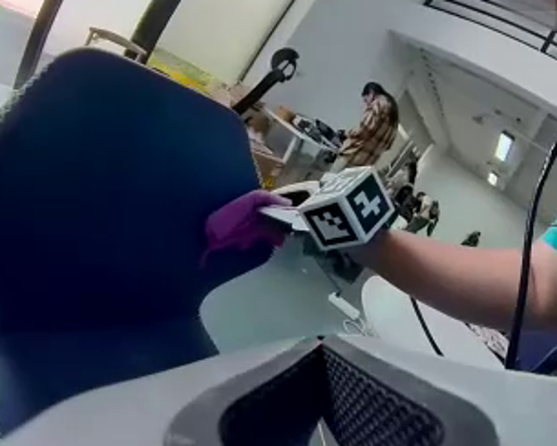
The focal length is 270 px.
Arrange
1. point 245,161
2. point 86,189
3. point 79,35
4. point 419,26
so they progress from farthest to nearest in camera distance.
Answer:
point 419,26 → point 79,35 → point 245,161 → point 86,189

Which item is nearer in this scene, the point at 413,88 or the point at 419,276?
the point at 419,276

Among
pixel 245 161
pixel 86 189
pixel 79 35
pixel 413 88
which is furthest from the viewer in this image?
pixel 413 88

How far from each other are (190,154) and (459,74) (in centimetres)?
415.2

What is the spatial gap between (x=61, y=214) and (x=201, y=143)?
0.207 meters

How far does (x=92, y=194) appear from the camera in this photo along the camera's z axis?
12.35 inches

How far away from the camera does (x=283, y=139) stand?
8.023ft

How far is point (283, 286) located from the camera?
1839 mm

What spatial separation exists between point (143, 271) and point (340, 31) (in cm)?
294.4

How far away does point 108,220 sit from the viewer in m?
0.341

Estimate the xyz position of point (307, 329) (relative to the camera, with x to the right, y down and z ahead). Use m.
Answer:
(0.164, 0.639, 1.599)

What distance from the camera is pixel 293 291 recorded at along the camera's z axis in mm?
1838

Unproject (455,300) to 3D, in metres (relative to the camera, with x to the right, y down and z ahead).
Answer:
(0.222, 0.103, 0.305)

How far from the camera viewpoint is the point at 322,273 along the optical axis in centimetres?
221.5

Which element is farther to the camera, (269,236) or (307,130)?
(307,130)

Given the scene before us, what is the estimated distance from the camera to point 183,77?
2.242 meters

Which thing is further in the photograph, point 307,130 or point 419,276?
point 307,130

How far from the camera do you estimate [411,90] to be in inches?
159.45

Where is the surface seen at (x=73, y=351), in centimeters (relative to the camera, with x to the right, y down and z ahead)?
(-30.4, 19.2, 35.2)

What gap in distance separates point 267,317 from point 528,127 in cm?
389.8

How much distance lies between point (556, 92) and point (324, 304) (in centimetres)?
284.2

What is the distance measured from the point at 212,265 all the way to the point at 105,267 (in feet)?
0.597

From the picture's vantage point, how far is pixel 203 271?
1.610 ft
